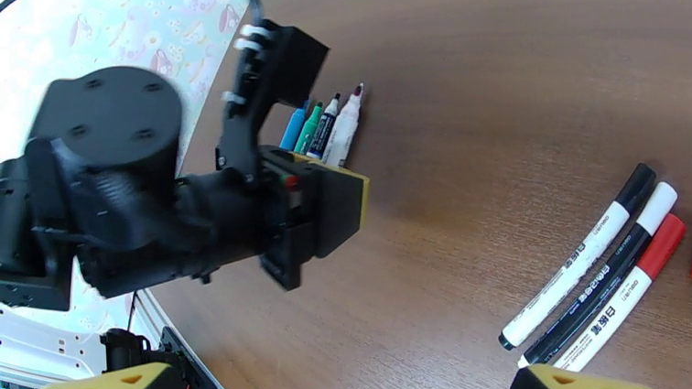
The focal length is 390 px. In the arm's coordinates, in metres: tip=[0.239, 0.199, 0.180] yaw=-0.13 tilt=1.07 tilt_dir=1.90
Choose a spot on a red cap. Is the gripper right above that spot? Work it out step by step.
Red cap: pixel (669, 233)
Spot straight below the gripper: (531, 356)
Error right in the picture ~ 0.102 m
Error up in the picture ~ 0.052 m
Picture right, in the arm's axes = (cos(yaw), sin(yaw)) = (cos(-0.13), sin(-0.13)) = (0.992, -0.130)
Picture up, in the arm's axes = (-sin(yaw), cos(yaw)) = (0.130, 0.992)
Move = error right * picture right + error up * picture up = 0.102 * (0.992, -0.130) + 0.052 * (0.130, 0.992) = (0.108, 0.038) m
Goal = tip + move = (0.239, 0.199) + (0.108, 0.038) = (0.347, 0.237) m
Length of the move = sqrt(0.108**2 + 0.038**2) = 0.114 m
Lined up (within 0.02 m)? 0.114 >= 0.02, so no
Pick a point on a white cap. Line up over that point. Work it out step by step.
White cap: pixel (659, 205)
Spot straight below the gripper: (531, 356)
Error right in the picture ~ 0.100 m
Error up in the picture ~ 0.070 m
Picture right, in the arm's axes = (cos(yaw), sin(yaw)) = (cos(-0.13), sin(-0.13)) = (0.992, -0.130)
Picture up, in the arm's axes = (-sin(yaw), cos(yaw)) = (0.130, 0.992)
Move = error right * picture right + error up * picture up = 0.100 * (0.992, -0.130) + 0.070 * (0.130, 0.992) = (0.108, 0.056) m
Goal = tip + move = (0.239, 0.199) + (0.108, 0.056) = (0.347, 0.255) m
Length of the move = sqrt(0.108**2 + 0.056**2) = 0.122 m
Already lined up (within 0.02 m)? 0.122 >= 0.02, so no
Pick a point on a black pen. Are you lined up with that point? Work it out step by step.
Black pen: pixel (629, 251)
Spot straight below the gripper: (531, 356)
Error right in the picture ~ 0.073 m
Error up in the picture ~ 0.049 m
Picture right, in the arm's axes = (cos(yaw), sin(yaw)) = (cos(-0.13), sin(-0.13)) = (0.992, -0.130)
Picture up, in the arm's axes = (-sin(yaw), cos(yaw)) = (0.130, 0.992)
Move = error right * picture right + error up * picture up = 0.073 * (0.992, -0.130) + 0.049 * (0.130, 0.992) = (0.079, 0.039) m
Goal = tip + move = (0.239, 0.199) + (0.079, 0.039) = (0.318, 0.238) m
Length of the move = sqrt(0.079**2 + 0.039**2) = 0.088 m
Lined up (within 0.02 m)? 0.088 >= 0.02, so no
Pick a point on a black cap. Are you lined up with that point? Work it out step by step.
Black cap: pixel (634, 193)
Spot straight below the gripper: (531, 356)
Error right in the picture ~ 0.085 m
Error up in the picture ~ 0.082 m
Picture right, in the arm's axes = (cos(yaw), sin(yaw)) = (cos(-0.13), sin(-0.13)) = (0.992, -0.130)
Picture up, in the arm's axes = (-sin(yaw), cos(yaw)) = (0.130, 0.992)
Move = error right * picture right + error up * picture up = 0.085 * (0.992, -0.130) + 0.082 * (0.130, 0.992) = (0.095, 0.070) m
Goal = tip + move = (0.239, 0.199) + (0.095, 0.070) = (0.334, 0.269) m
Length of the move = sqrt(0.095**2 + 0.070**2) = 0.118 m
Lined up (within 0.02 m)? 0.118 >= 0.02, so no
